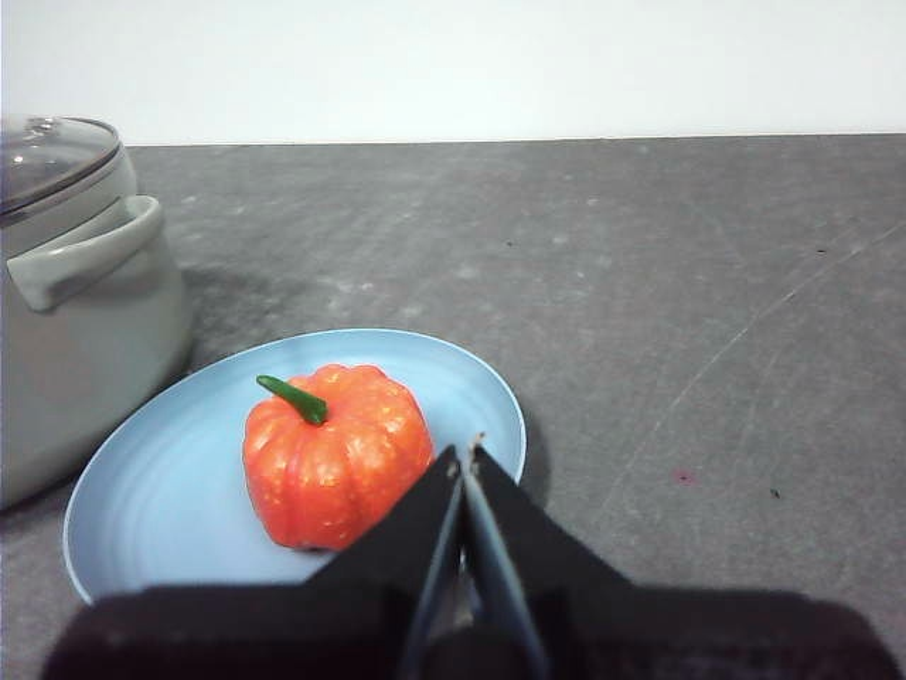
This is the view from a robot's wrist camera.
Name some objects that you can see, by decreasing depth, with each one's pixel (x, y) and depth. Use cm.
light blue plate: [164, 499]; 29.9 cm
gray pot: [96, 308]; 29.4 cm
orange pumpkin: [326, 456]; 24.2 cm

